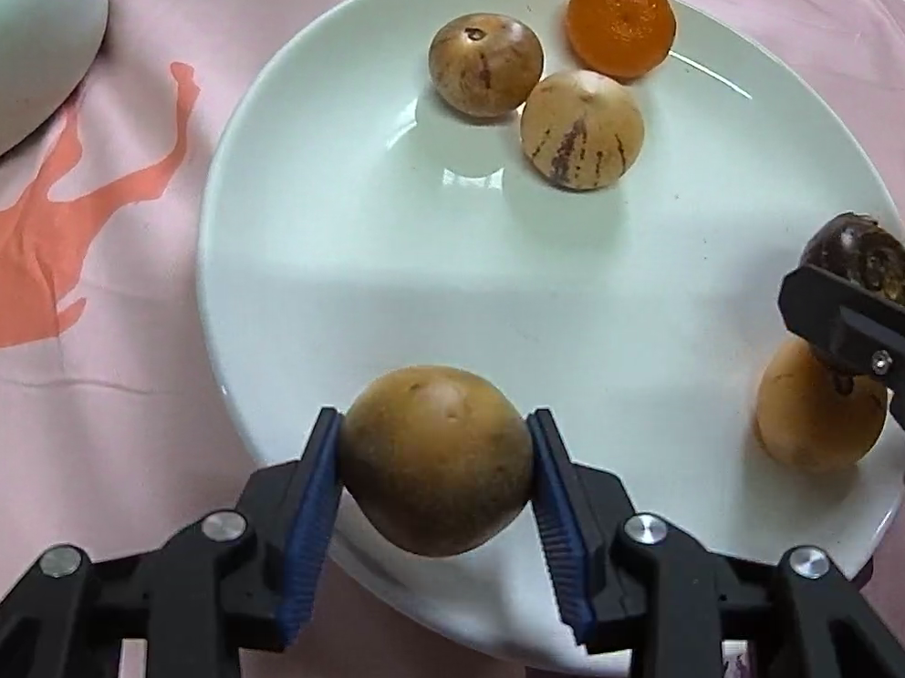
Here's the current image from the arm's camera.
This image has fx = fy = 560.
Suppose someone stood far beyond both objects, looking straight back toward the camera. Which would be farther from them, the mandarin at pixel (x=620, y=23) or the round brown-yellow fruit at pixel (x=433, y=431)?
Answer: the round brown-yellow fruit
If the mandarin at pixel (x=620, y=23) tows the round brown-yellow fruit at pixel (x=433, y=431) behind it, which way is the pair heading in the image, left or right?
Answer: right
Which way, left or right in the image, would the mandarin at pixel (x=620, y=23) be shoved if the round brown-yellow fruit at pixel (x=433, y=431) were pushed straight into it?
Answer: right
